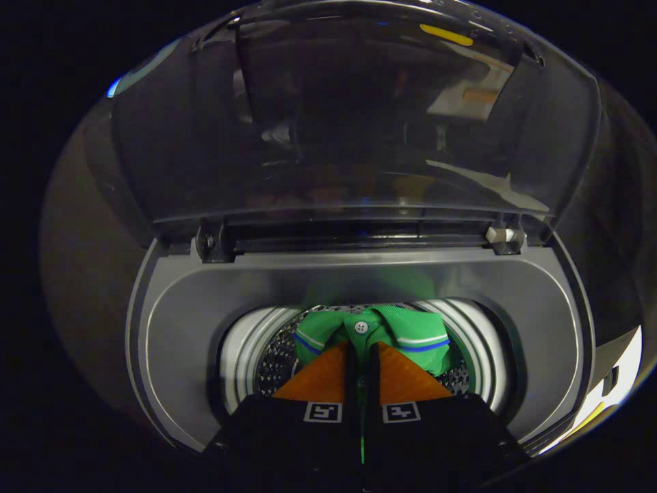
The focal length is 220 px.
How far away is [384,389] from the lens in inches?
3.11

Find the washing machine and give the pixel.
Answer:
(361, 274)

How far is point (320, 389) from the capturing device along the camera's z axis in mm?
85

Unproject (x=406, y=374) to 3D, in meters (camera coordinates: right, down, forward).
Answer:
(0.036, 0.074, 0.090)

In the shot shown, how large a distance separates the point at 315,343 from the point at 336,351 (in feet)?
0.083

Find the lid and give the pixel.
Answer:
(361, 116)

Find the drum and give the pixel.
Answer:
(470,335)

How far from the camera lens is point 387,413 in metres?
0.056

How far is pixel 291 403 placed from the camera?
0.066 meters

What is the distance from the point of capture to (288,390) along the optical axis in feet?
0.274

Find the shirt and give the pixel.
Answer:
(395, 332)

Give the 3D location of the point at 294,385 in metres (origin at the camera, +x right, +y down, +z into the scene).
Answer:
(-0.020, 0.076, 0.089)

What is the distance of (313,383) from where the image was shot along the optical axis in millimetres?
90

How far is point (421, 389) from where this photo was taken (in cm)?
7.4

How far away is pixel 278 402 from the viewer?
66mm

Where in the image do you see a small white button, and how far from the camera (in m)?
[361, 327], 0.142 m
